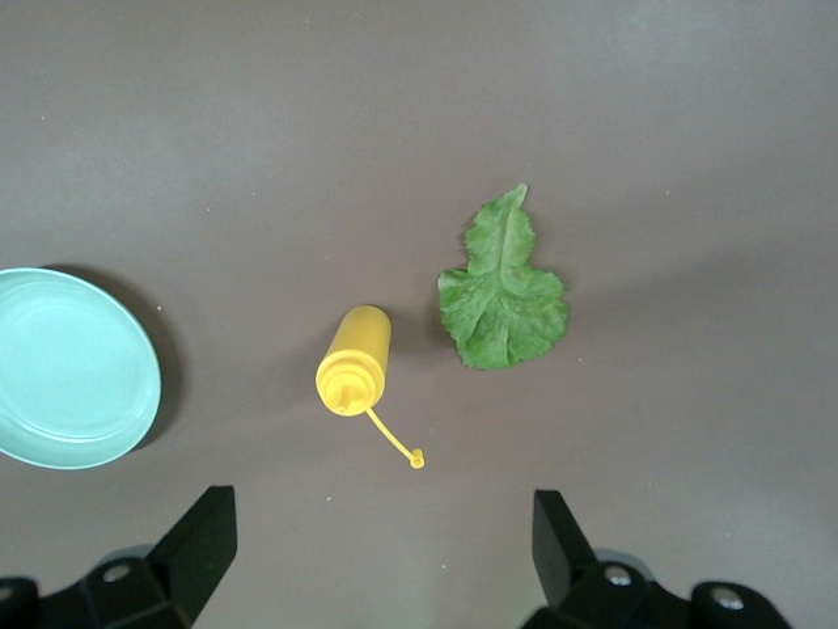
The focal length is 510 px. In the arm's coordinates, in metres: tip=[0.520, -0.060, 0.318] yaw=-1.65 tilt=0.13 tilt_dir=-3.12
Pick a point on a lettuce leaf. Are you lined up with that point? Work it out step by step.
Lettuce leaf: at (504, 290)
Going straight down, the gripper lands at: (402, 296)
Gap right in the image ≈ 0.094 m
Gap up in the image ≈ 0.007 m
Image right, in the arm's axes = (cos(yaw), sin(yaw)) = (cos(-1.65), sin(-1.65)) = (-0.079, -0.997)
Image up, in the arm's axes = (-sin(yaw), cos(yaw)) = (0.997, -0.079)
Move = gap right × image right + gap up × image up = 0.094 × (-0.079, -0.997) + 0.007 × (0.997, -0.079) = (0.000, -0.094) m
Goal = tip + move = (0.520, -0.060) + (0.000, -0.094) = (0.520, -0.154) m
Distance to move = √(0.000² + (-0.094)²) = 0.094 m
Lined up (within 0.02 m)? 0.094 ≥ 0.02, so no
